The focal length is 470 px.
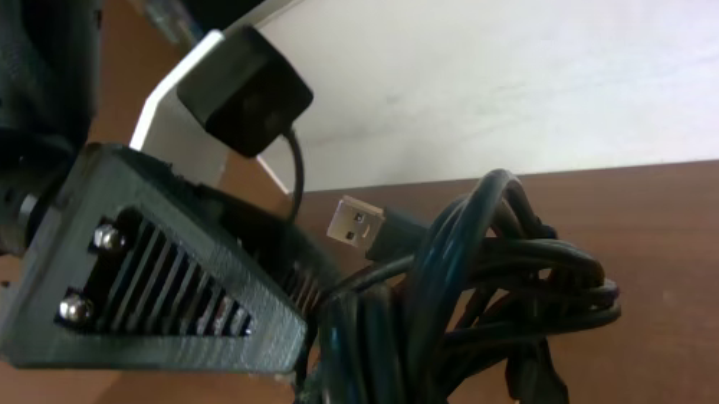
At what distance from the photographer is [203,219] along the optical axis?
0.137 meters

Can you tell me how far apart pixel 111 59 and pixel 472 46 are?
737 mm

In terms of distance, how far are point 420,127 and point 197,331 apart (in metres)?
0.650

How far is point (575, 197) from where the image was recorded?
1.915 feet

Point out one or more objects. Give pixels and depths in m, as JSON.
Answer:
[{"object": "bare white wall", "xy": [575, 48], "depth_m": 0.508}]

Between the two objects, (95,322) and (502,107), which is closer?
(95,322)

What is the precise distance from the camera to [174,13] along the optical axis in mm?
1040

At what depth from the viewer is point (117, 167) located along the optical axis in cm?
13.3

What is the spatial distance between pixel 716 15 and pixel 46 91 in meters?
0.518

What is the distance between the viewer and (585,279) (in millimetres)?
130

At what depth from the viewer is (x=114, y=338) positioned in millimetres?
129

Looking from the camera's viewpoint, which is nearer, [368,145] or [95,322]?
[95,322]

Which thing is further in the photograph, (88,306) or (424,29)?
(424,29)

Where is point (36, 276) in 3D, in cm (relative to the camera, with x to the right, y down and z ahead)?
(-8.6, 2.0, 12.9)

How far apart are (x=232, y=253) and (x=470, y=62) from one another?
0.544 meters

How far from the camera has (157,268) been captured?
134 mm

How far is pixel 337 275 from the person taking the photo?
0.745 feet

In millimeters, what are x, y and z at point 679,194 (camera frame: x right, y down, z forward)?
(352, -8, 492)
